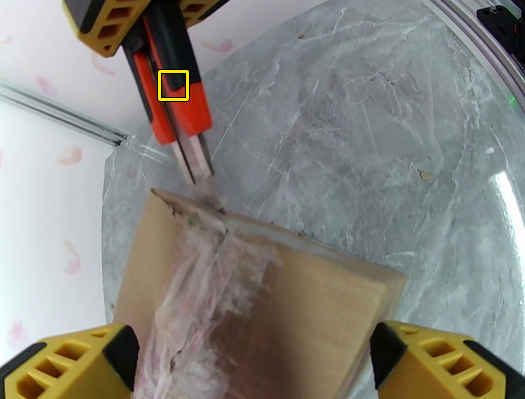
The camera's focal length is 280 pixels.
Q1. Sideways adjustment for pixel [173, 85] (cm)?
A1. 3.3 cm left.

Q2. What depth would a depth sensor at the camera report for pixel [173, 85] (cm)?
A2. 9.3 cm.

